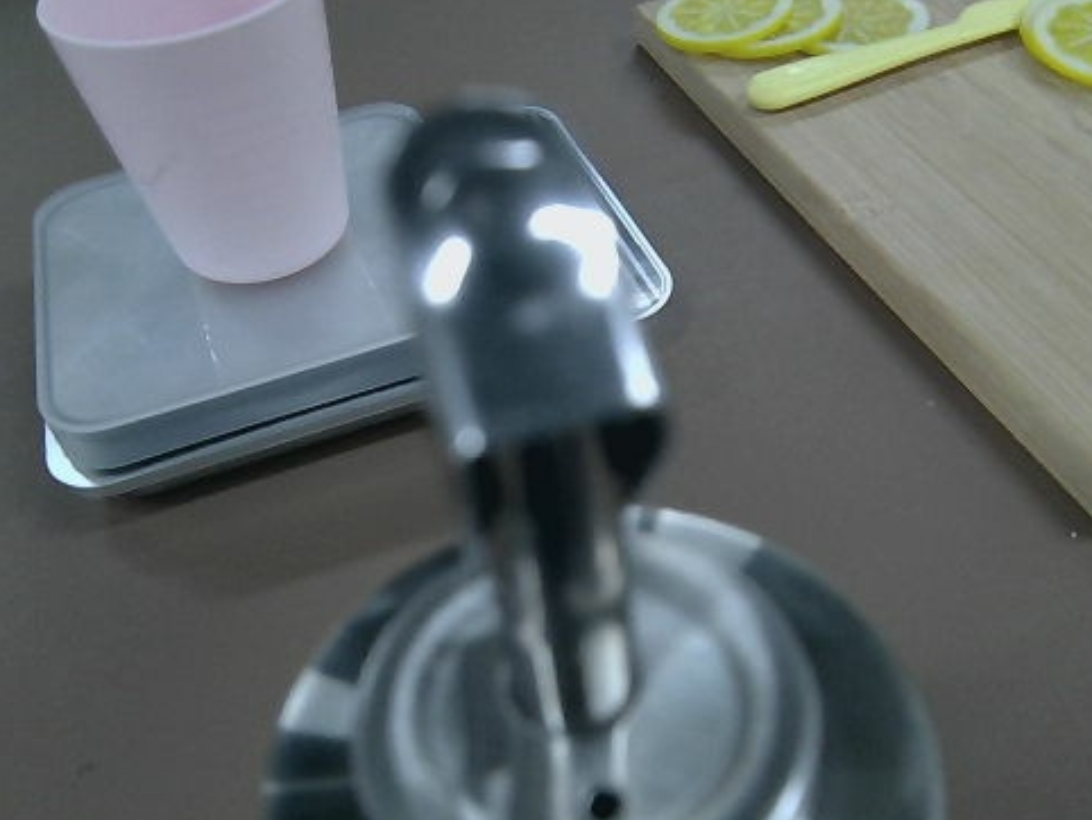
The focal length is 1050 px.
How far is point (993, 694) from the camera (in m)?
0.26
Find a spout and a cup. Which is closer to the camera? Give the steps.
Spout: at (547, 397), depth: about 7.6 cm
Cup: at (209, 98), depth: about 27.3 cm
Depths: 7.6 < 27.3
Closer: spout
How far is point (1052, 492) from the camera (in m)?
0.29
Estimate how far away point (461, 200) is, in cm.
8.6
